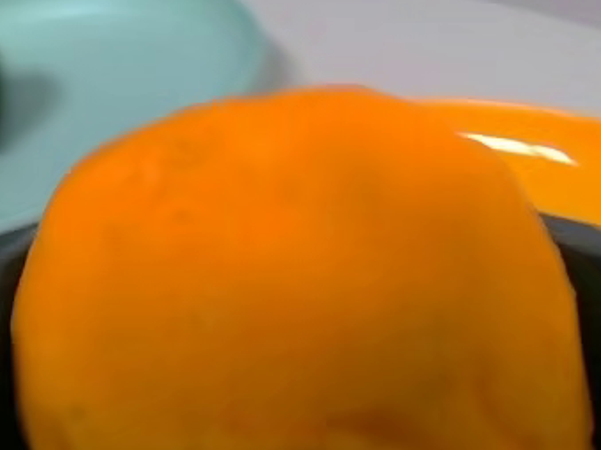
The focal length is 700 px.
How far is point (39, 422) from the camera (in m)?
0.06
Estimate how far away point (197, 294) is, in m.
0.06
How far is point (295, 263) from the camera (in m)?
0.06
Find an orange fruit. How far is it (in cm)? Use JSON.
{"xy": [305, 410], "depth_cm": 5.7}
